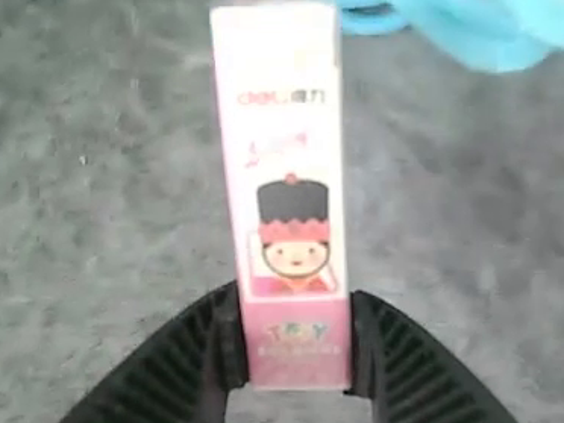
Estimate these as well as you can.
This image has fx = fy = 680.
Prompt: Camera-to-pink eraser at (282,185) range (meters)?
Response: 0.113

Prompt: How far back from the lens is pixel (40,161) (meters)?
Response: 0.214

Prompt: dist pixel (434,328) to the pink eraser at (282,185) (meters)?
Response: 0.130

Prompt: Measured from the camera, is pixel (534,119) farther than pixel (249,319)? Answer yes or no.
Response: Yes.

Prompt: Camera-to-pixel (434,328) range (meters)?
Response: 0.225

